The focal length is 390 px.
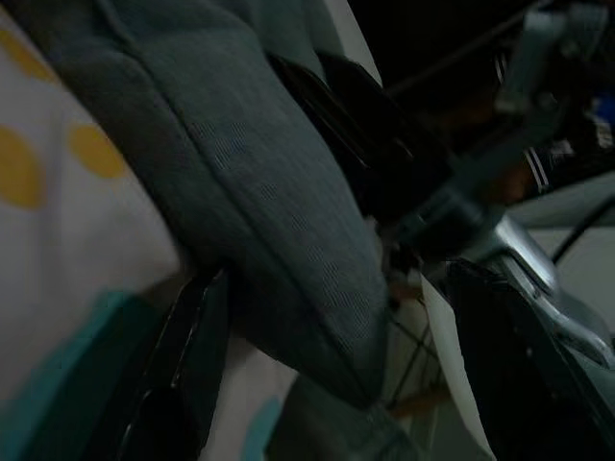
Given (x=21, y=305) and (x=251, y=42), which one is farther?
(x=251, y=42)

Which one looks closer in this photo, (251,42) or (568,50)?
(251,42)

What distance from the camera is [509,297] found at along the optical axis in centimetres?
8.3

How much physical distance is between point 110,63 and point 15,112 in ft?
0.09

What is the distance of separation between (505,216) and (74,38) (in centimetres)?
19.4

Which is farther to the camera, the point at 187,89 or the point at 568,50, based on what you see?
the point at 568,50

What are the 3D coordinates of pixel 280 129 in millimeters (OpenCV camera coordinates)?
(-8, -28, 108)

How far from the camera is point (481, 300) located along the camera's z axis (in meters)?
0.09

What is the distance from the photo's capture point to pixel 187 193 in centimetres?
10.1

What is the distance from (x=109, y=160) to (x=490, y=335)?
0.320 feet

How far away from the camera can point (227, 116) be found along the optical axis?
10.1 cm

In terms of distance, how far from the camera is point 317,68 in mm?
174

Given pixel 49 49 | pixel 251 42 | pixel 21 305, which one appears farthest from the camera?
pixel 251 42

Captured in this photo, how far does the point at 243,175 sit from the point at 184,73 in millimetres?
31

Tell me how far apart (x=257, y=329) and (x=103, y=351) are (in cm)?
4.0

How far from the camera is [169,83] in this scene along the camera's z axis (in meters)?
0.10

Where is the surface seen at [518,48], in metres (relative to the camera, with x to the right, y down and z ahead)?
(0.090, -0.078, 0.167)

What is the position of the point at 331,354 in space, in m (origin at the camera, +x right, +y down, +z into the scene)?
(0.006, 0.032, 0.101)

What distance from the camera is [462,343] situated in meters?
0.10

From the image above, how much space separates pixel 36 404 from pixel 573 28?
0.21 metres

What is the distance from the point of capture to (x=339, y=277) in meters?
0.10

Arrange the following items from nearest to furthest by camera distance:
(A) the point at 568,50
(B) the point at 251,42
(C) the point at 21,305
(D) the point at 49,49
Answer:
(C) the point at 21,305 < (D) the point at 49,49 < (B) the point at 251,42 < (A) the point at 568,50

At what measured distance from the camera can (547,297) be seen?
203mm
